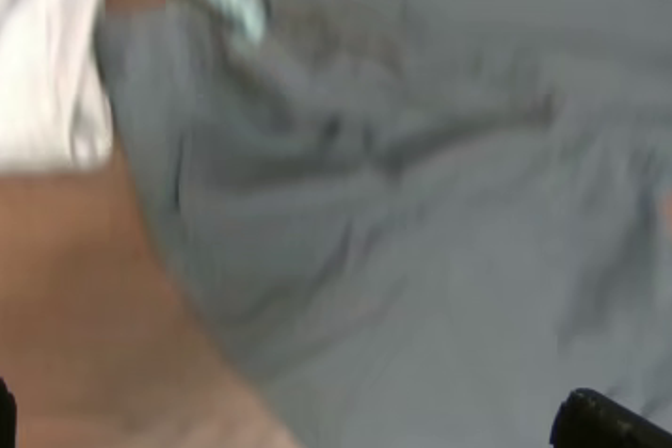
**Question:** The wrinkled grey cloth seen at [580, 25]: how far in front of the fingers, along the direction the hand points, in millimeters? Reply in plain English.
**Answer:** Looks like 392 mm.

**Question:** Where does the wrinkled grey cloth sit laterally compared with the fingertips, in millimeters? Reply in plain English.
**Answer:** Roughly 217 mm right for the wrinkled grey cloth.

